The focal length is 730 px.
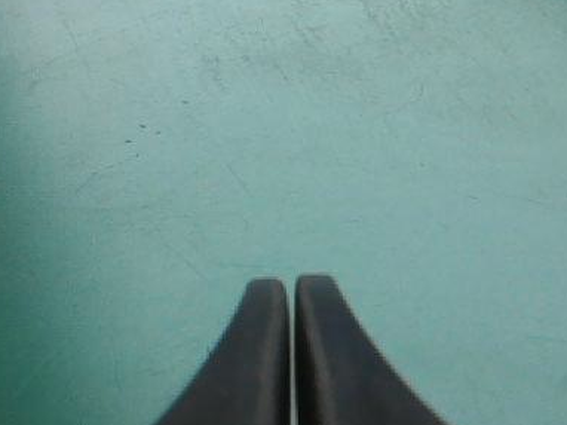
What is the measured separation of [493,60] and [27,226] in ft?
0.940

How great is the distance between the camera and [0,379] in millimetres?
306

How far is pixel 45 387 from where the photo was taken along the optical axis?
0.995 feet

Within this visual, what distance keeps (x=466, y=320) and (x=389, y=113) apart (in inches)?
5.43

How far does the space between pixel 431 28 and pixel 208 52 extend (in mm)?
146

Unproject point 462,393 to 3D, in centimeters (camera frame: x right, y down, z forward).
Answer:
(7.1, 7.1, 30.1)

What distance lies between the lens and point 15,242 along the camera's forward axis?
1.154 ft

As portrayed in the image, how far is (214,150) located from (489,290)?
157 millimetres

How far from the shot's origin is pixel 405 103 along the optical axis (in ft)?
1.378

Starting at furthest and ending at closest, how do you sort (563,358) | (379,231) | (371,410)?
(379,231) > (563,358) > (371,410)

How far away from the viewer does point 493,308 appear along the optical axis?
327 mm

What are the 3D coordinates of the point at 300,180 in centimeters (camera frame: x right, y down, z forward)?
(0.9, -1.7, 37.8)

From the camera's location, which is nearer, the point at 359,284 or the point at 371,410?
the point at 371,410

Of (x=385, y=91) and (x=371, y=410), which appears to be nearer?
(x=371, y=410)

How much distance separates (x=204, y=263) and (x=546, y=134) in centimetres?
20.1

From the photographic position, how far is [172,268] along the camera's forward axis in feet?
1.120

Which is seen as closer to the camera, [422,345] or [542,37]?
[422,345]

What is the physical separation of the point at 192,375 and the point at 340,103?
0.607ft

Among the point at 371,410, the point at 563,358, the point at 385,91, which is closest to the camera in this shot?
the point at 371,410

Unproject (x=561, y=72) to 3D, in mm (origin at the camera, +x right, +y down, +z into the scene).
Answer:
(168, -85, 439)

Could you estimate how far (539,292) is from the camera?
33.3 centimetres

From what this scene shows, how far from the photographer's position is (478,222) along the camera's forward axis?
360mm

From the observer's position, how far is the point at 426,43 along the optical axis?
45.9 centimetres
